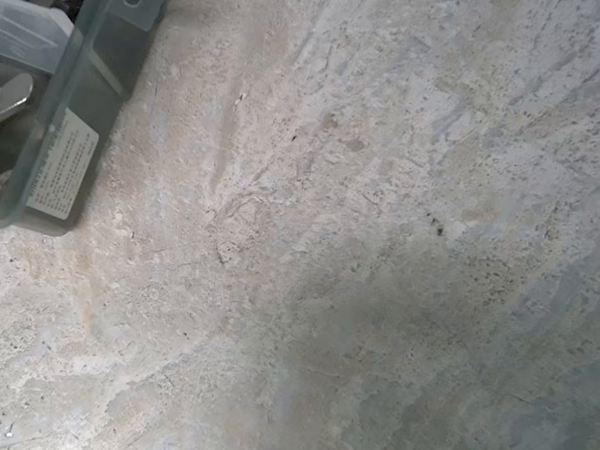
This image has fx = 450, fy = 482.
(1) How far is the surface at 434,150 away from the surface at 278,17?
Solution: The distance from the surface at 434,150 to the surface at 278,17 is 3.1 in.
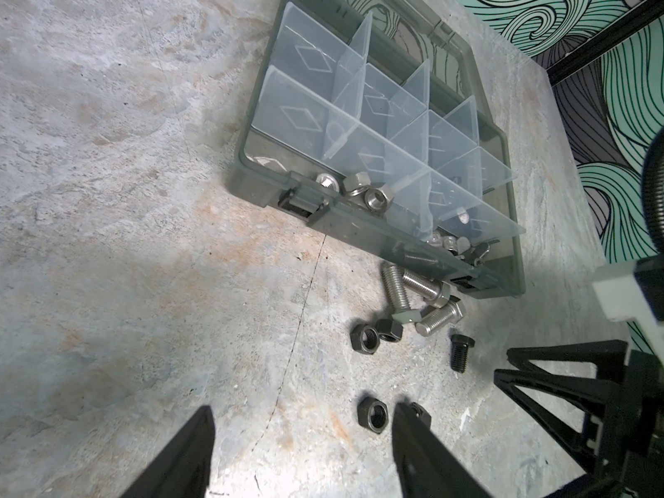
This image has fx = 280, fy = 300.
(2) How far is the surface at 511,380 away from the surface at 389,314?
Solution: The distance from the surface at 511,380 to the surface at 389,314 is 4.4 in.
